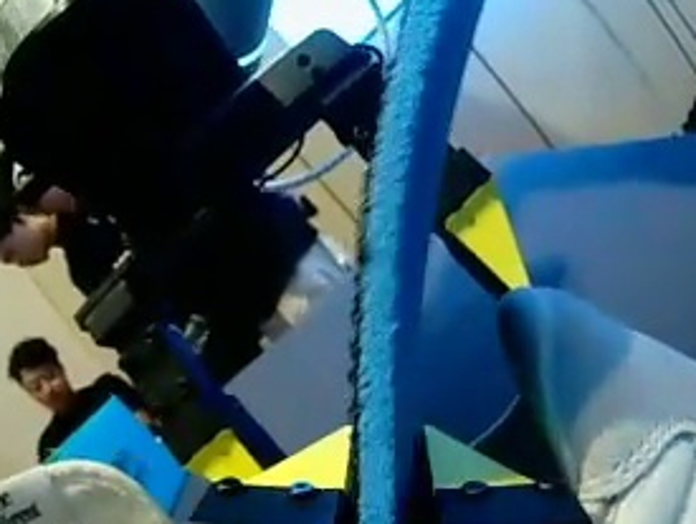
Question: As seen in the photo, which lies farther from the camera: the spot at pixel (62,380) or the spot at pixel (507,160)?
Answer: The spot at pixel (62,380).

Question: Camera-to-spot at pixel (418,122) range, in millimeters?
Answer: 67 mm.

Question: Estimate the true distance between the spot at pixel (289,72) and the spot at pixel (62,380). Measure in millimeters.
Answer: 1896 mm.

Question: Quick one: depth of the spot at pixel (575,284), in millimeters?
Answer: 347 mm.

Question: Checking: how far is the spot at pixel (545,216) from the spot at pixel (418,122), in millimeters?
Answer: 464 mm.

Question: Would the spot at pixel (385,418) be more than 40 mm from the camera in this shot? (Y/N)
Answer: Y.

Question: Quick one: depth of the spot at pixel (545,216), in millimeters?
Answer: 493 mm.

